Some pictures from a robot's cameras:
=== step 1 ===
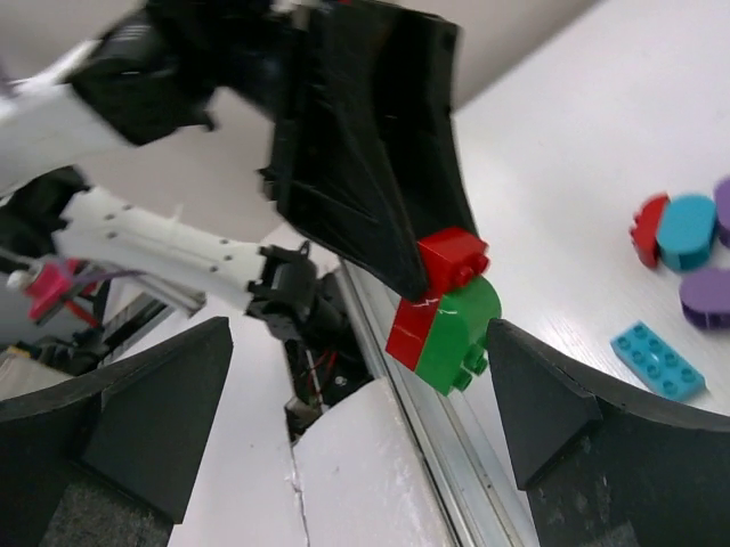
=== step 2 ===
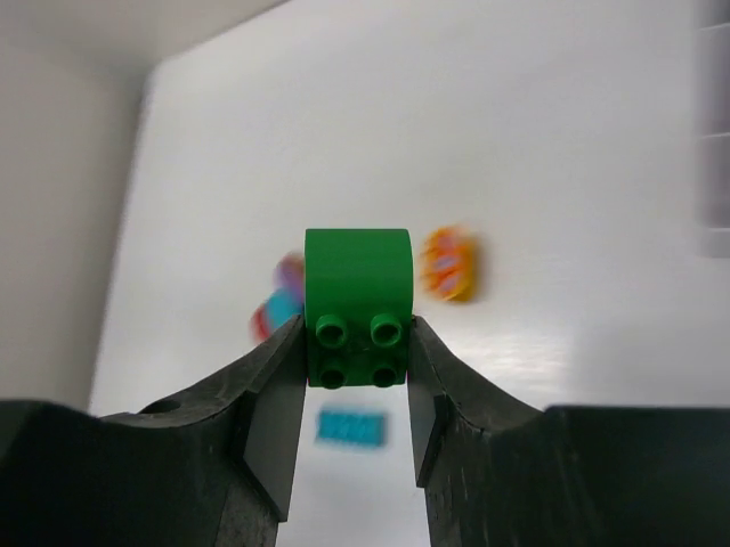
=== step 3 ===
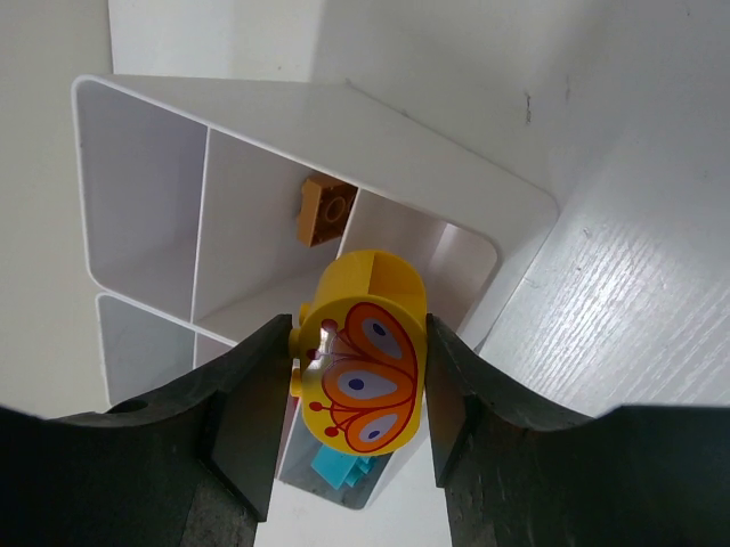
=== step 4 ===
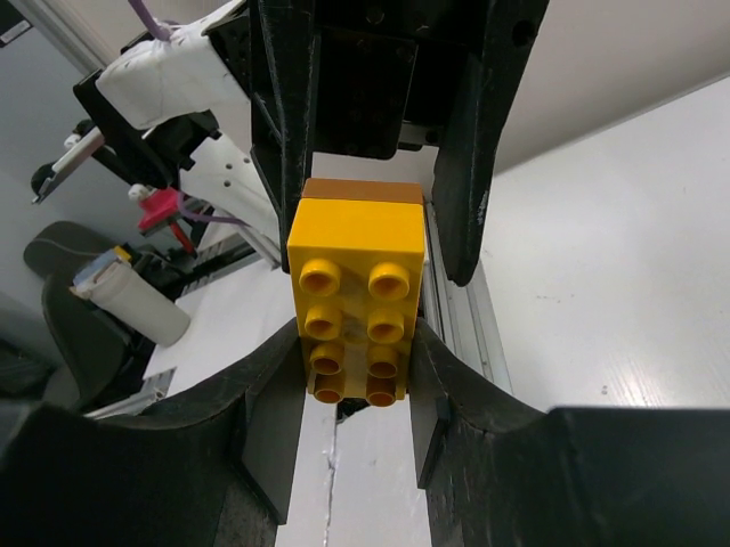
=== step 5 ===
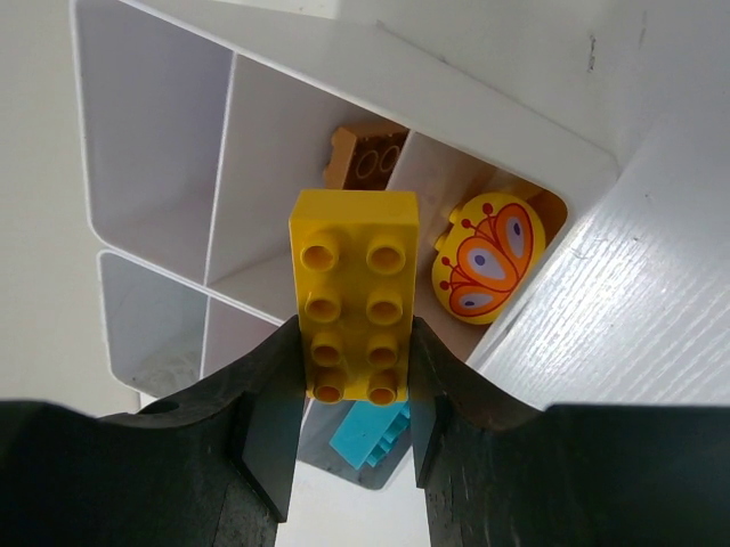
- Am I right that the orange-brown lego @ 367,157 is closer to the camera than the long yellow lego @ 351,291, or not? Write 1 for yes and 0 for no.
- 0
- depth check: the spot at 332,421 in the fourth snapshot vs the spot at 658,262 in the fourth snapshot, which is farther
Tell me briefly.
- The spot at 332,421 in the fourth snapshot.
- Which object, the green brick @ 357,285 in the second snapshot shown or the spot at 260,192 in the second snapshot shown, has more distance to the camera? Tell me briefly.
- I think the spot at 260,192 in the second snapshot shown.
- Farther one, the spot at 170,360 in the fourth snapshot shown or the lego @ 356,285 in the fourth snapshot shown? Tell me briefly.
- The spot at 170,360 in the fourth snapshot shown is more distant.
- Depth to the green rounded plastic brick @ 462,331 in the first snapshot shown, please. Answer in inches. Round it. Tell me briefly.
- I'd estimate 7 inches.
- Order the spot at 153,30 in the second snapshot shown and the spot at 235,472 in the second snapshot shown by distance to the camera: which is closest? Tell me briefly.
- Going with the spot at 235,472 in the second snapshot shown.
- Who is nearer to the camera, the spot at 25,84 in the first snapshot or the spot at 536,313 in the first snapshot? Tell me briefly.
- Pretty sure it's the spot at 25,84 in the first snapshot.
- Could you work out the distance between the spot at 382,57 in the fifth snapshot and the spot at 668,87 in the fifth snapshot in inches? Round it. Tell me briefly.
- Straight line: 4 inches.
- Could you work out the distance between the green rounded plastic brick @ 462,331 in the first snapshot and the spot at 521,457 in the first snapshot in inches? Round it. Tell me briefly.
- roughly 3 inches
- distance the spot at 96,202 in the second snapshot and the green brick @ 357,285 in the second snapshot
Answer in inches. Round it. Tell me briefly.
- Looks like 32 inches.
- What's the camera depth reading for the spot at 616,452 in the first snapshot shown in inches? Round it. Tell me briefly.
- Approximately 3 inches.
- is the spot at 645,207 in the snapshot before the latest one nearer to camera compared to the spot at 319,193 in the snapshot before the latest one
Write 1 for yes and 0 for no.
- 0
